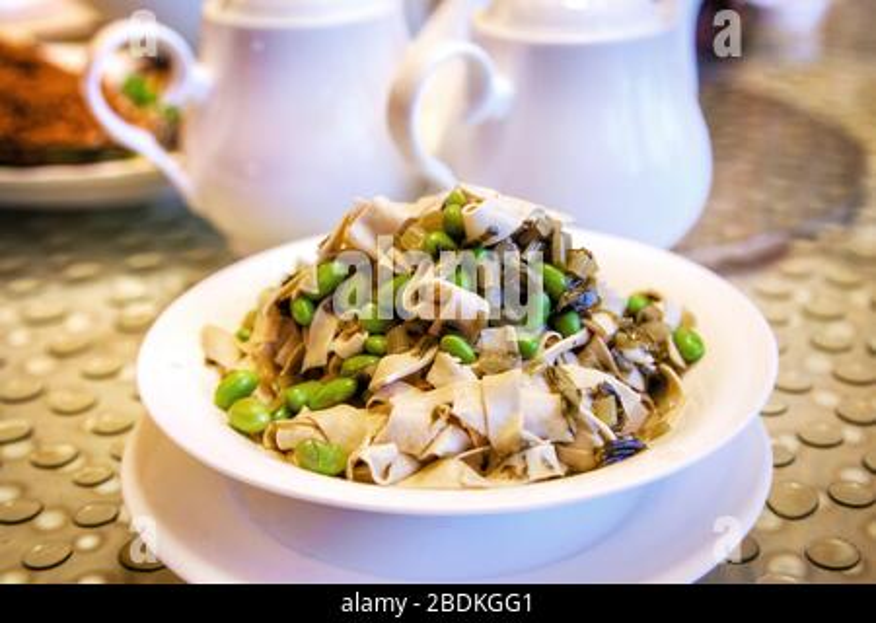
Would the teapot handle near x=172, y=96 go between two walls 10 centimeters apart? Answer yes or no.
Yes
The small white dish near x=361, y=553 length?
Tip to tip, the small white dish near x=361, y=553 measures about 15.4 centimeters.
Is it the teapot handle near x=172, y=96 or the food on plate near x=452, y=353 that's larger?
Going by longest dimension, the larger of the teapot handle near x=172, y=96 and the food on plate near x=452, y=353 is the food on plate.
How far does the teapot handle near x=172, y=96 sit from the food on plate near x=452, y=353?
The actual distance between the food on plate near x=452, y=353 and the teapot handle near x=172, y=96 is close to 20.4 centimeters.
